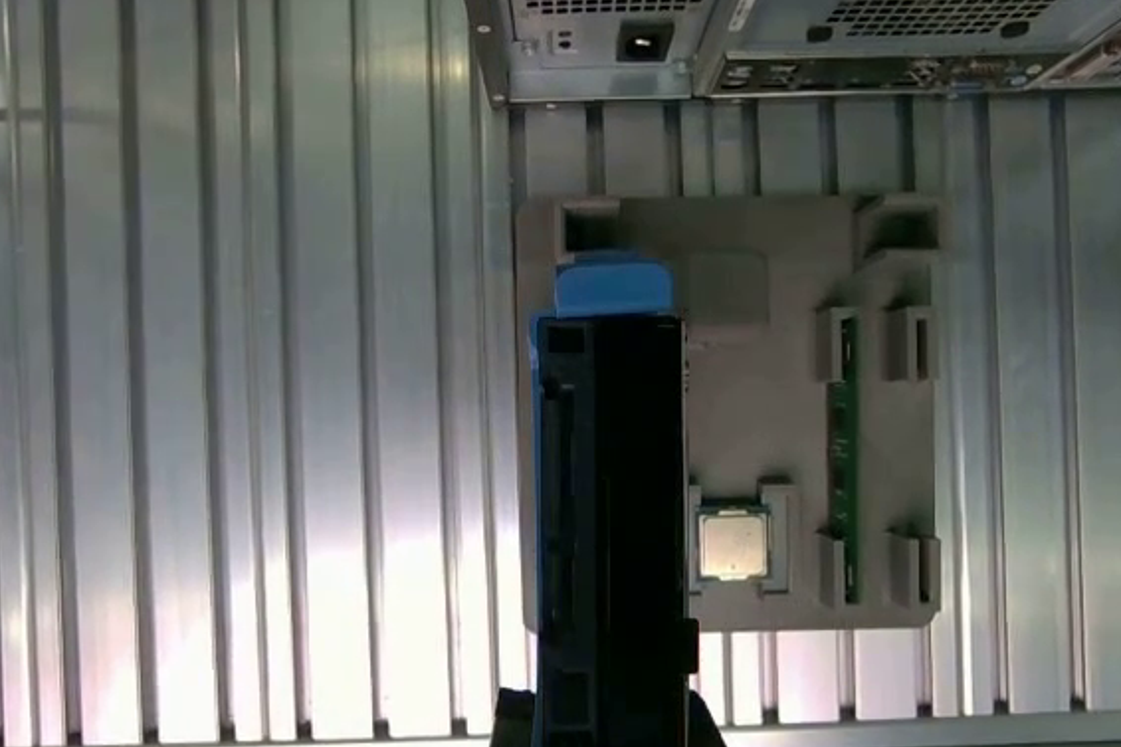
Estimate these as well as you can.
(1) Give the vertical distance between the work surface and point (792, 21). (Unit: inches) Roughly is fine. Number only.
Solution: 3
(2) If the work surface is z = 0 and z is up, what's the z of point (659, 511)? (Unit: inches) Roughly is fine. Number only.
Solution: 11
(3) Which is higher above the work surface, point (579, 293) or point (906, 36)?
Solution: point (579, 293)
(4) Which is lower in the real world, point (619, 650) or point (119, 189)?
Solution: point (119, 189)
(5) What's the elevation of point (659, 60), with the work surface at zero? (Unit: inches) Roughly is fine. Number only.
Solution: 1
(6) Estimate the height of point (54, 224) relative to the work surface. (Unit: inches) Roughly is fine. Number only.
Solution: 0
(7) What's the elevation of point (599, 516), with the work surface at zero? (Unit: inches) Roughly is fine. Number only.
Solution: 11
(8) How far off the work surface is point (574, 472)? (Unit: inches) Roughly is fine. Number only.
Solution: 11
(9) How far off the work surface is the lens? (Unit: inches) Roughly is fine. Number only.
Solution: 16
